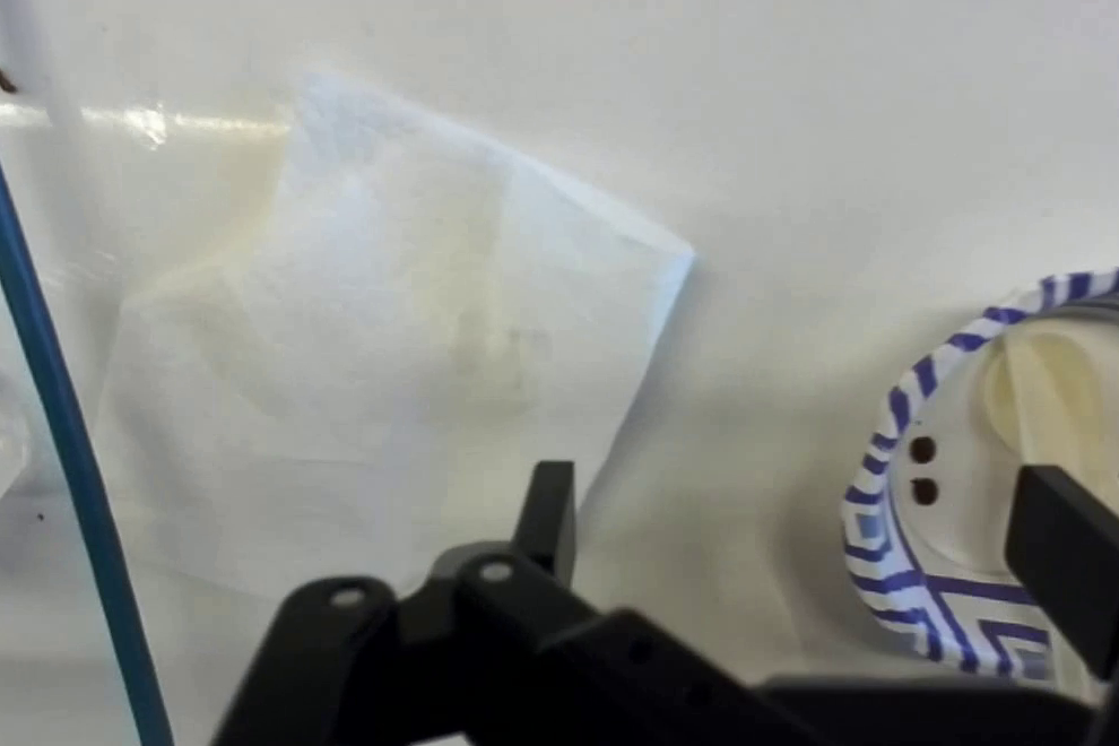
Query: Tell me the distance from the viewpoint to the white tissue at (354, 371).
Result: 267 millimeters
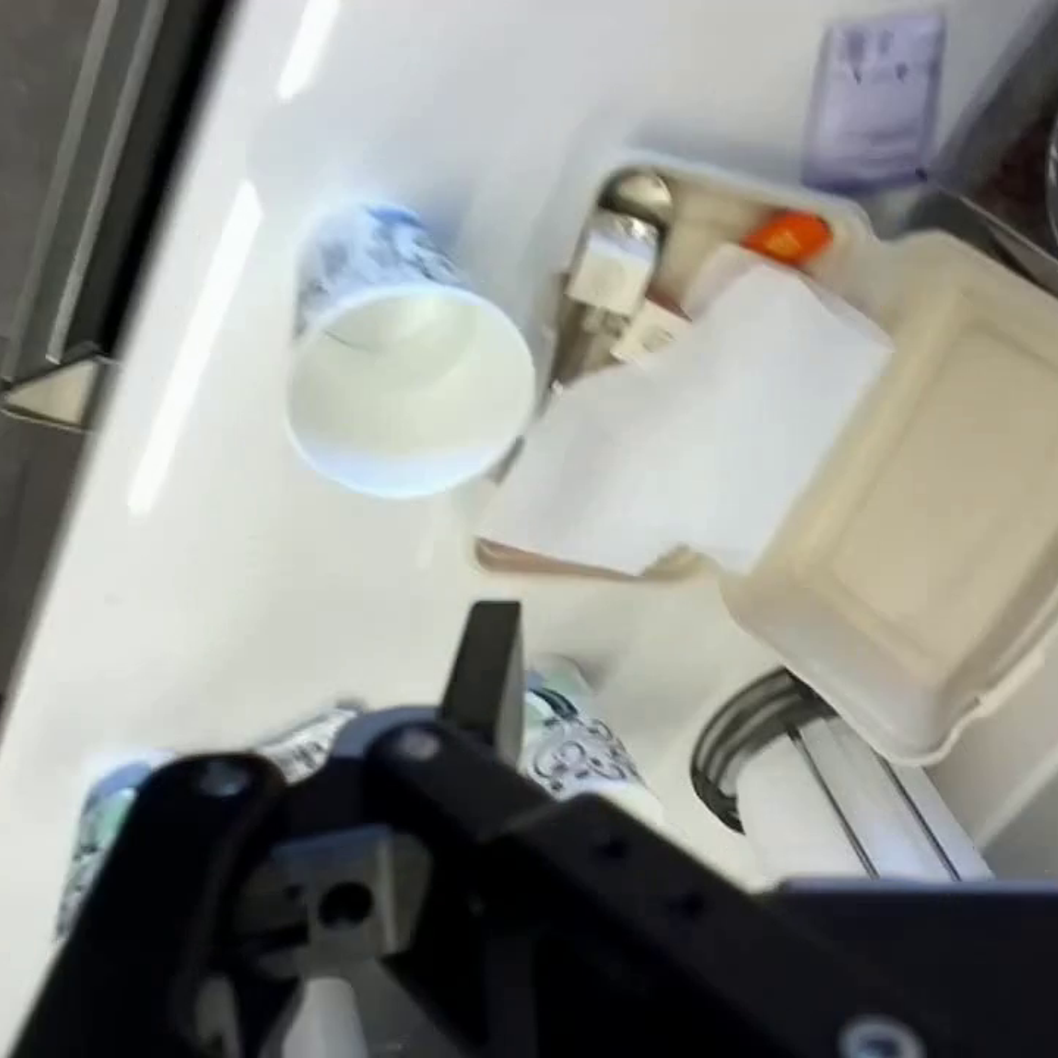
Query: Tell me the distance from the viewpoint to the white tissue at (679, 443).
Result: 534 millimeters
